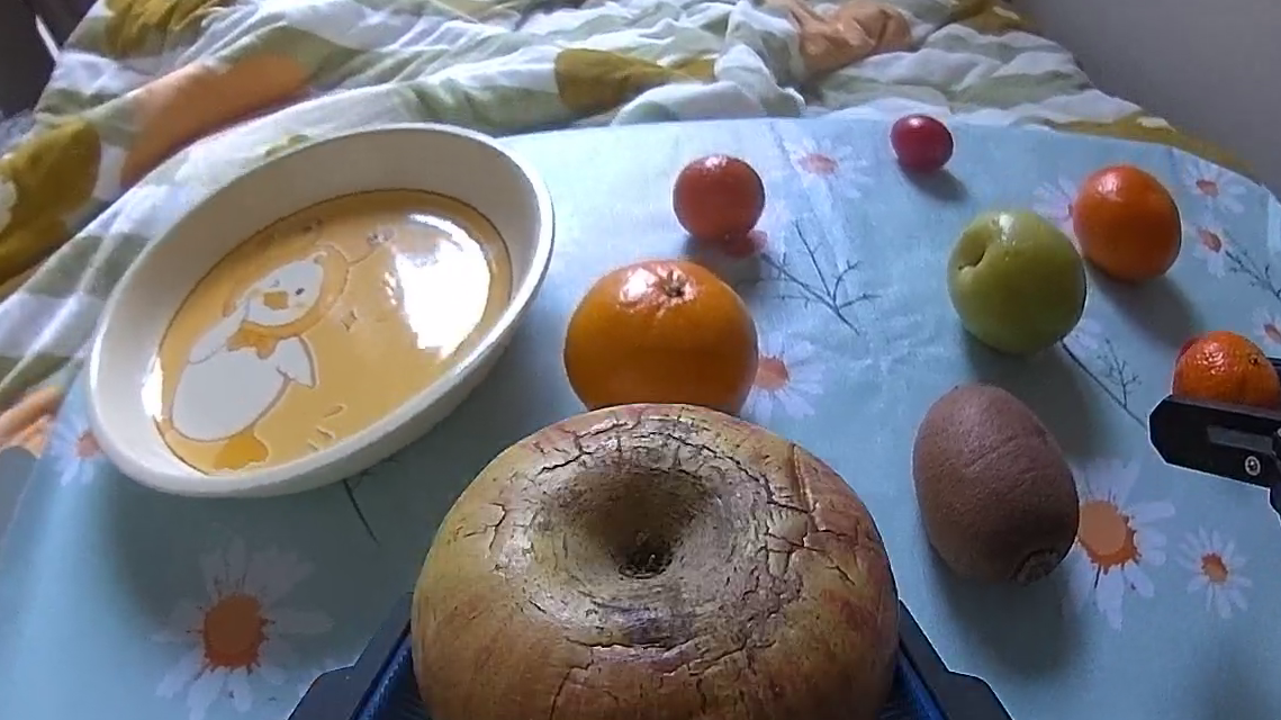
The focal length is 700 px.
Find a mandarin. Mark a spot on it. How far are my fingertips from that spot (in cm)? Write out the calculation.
Where the fingertips would meet: at (653, 606), depth ≈ 13.1 cm
Mandarin: at (661, 327), depth ≈ 19.2 cm
Ahead = object depth - fingertip depth = 19.2 - 13.1 = 6.1 cm
Right of the fingertips ≈ 0.2 cm
Down from the fingertips ≈ -6.2 cm
Distance = √(ahead² + right² + down²) = √(6.1² + 0.2² + (-6.2)²) = 8.7 cm
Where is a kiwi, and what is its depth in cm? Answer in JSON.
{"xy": [993, 480], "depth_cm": 17.4}
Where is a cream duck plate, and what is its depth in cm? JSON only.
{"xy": [331, 303], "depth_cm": 26.1}
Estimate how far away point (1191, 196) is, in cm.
32.8
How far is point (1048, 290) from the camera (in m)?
0.215
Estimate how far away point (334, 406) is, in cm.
22.8
